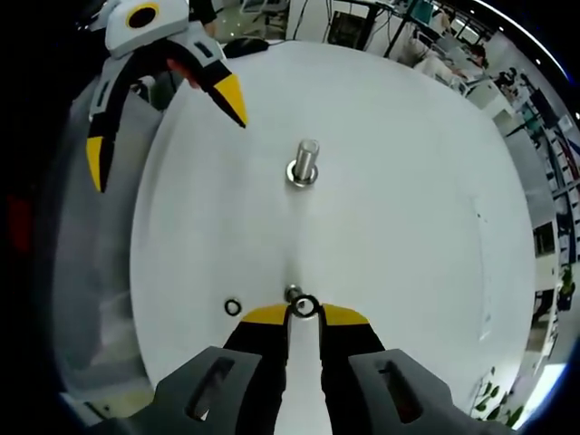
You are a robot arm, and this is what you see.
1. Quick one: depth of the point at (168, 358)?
The point at (168, 358) sits about 15.4 cm away.
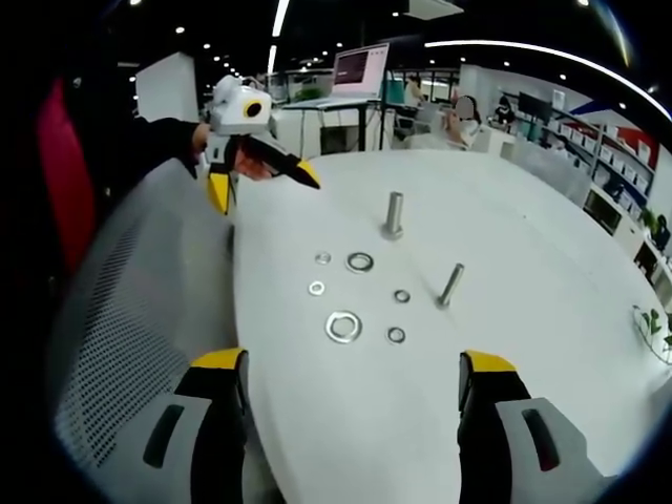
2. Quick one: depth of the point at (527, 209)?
The point at (527, 209) sits about 42.9 cm away.
